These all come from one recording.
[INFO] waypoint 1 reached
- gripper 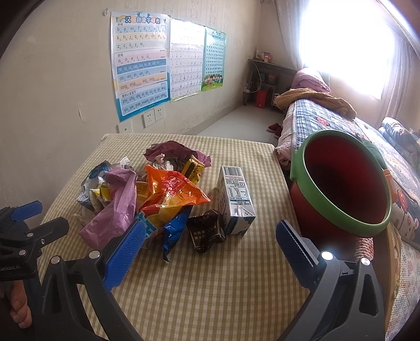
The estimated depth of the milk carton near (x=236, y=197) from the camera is 237 millimetres.
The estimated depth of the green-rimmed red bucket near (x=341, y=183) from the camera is 337 millimetres.
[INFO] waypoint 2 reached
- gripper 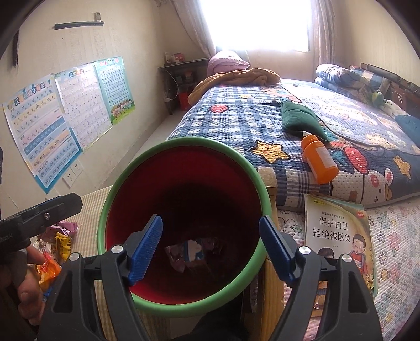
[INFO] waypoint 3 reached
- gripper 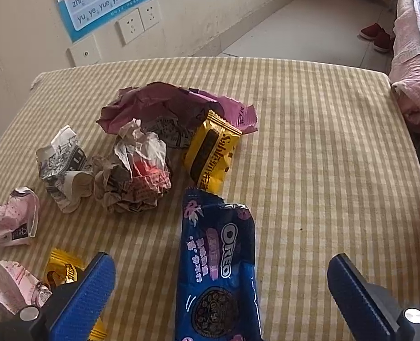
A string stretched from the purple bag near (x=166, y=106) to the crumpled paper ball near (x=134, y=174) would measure 68 millimetres.
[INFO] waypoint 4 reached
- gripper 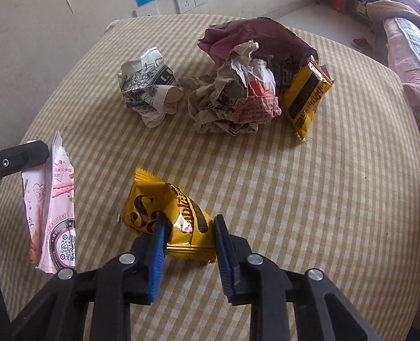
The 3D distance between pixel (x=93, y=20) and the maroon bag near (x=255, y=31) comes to 547 millimetres.
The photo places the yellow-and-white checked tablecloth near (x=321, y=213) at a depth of 141 millimetres.
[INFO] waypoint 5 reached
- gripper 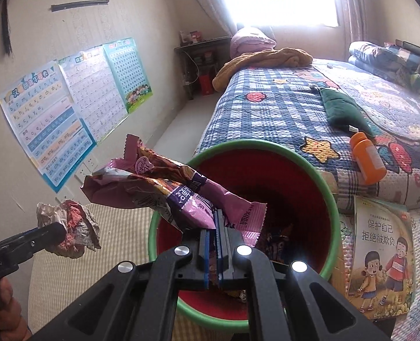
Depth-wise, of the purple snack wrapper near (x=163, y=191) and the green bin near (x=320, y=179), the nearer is the purple snack wrapper.
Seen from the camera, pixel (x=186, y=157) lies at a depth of 1305 millimetres.
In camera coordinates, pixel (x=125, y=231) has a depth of 351 millimetres.
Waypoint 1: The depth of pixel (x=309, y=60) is 1606 millimetres.
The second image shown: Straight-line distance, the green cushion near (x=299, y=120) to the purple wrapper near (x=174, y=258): 516 millimetres.
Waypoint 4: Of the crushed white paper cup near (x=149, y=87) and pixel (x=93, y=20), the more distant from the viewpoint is pixel (x=93, y=20).
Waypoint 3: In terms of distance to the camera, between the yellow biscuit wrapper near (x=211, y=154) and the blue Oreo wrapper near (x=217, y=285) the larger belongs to the yellow biscuit wrapper.
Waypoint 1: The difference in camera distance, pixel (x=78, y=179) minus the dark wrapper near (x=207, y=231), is 88 millimetres.
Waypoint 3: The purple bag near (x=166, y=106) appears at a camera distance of 232 millimetres.
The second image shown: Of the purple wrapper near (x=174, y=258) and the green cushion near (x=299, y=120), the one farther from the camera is the green cushion.
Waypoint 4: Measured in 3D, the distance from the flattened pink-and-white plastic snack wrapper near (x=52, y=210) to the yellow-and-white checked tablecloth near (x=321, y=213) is 200 millimetres.
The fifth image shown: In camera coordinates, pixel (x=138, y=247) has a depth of 316 millimetres.
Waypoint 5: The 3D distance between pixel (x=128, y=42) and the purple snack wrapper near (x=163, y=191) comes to 1557 millimetres.
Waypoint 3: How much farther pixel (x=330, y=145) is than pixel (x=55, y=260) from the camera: 69 millimetres.
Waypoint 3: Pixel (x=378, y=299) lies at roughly 70 millimetres from the camera.
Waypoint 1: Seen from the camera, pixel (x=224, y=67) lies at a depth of 1362 millimetres.
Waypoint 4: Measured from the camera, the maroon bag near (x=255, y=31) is 140 millimetres away.
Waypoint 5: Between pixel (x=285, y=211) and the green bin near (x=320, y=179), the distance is 137 millimetres.
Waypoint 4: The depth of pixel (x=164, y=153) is 170 millimetres.
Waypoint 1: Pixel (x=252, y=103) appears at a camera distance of 2287 millimetres.
